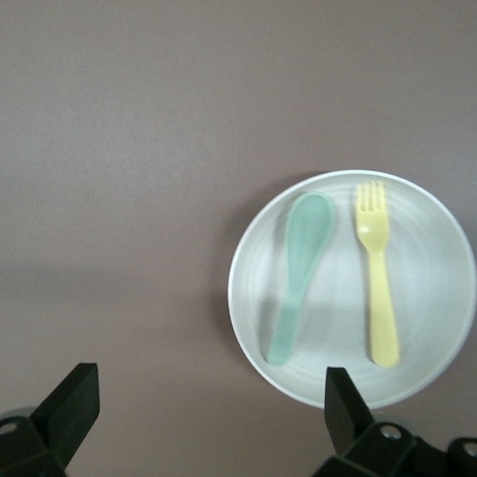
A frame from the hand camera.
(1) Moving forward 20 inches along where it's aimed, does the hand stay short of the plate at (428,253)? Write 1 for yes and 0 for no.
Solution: 0
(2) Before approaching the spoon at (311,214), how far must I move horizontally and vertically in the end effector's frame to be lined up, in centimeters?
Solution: 7.1 centimeters to the right / 7.2 centimeters up
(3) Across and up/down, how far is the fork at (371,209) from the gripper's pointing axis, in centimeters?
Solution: 12.2 centimeters to the right / 7.6 centimeters up
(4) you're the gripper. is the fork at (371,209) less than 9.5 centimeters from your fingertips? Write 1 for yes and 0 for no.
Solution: 0
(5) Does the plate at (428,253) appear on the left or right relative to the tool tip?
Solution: Right
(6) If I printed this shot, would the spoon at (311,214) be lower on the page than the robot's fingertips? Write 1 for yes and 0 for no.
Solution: 0
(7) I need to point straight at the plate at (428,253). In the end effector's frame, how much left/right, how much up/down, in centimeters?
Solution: 17.4 centimeters to the right / 3.8 centimeters up
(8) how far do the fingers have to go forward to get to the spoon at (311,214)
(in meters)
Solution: 0.155 meters
